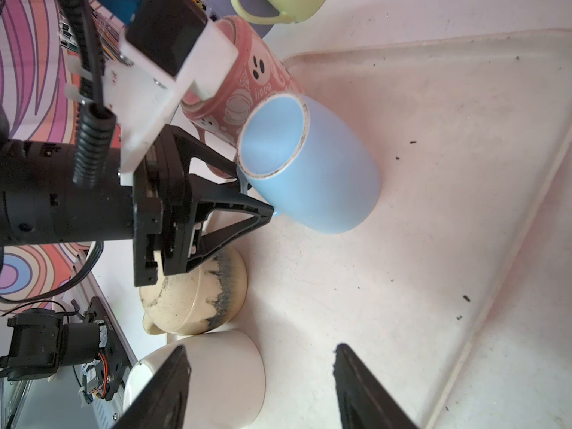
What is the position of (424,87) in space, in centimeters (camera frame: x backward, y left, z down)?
(-22.0, -11.0, -9.6)

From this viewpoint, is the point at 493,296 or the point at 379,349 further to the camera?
the point at 379,349

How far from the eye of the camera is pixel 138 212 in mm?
116

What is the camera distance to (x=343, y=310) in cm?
21.4

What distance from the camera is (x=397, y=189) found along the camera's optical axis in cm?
21.2

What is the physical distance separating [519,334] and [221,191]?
0.190 metres

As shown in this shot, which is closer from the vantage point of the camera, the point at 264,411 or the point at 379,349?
the point at 379,349

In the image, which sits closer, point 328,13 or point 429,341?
point 429,341

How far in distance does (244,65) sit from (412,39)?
159 mm

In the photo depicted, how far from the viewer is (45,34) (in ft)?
1.549

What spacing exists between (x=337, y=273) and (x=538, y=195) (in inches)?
5.20

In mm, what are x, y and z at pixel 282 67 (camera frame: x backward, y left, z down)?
(-219, 5, -120)

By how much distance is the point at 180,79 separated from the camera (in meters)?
0.117

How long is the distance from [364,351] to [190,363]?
13.6 cm

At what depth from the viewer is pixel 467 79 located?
204 millimetres

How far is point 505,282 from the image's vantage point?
0.545 feet

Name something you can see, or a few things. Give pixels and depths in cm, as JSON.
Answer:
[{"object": "pink mug", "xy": [250, 88], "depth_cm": 19.2}]

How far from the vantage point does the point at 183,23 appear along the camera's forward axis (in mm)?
107
